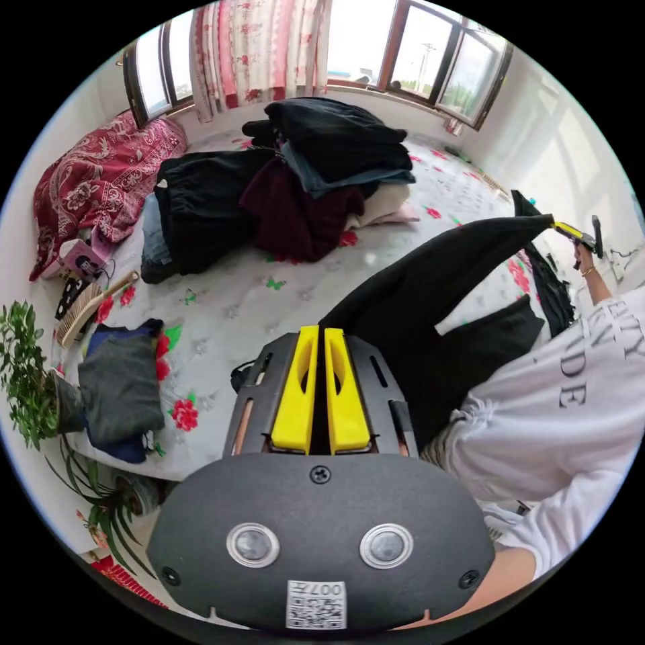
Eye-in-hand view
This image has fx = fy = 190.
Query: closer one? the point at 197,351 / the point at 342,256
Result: point at 197,351
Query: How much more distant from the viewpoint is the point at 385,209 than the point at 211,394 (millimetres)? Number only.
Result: 140
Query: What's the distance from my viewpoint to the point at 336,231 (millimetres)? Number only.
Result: 440
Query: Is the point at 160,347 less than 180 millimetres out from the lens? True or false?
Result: false
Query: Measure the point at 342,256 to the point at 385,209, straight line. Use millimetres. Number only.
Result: 207
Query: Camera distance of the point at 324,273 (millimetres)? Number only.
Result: 449
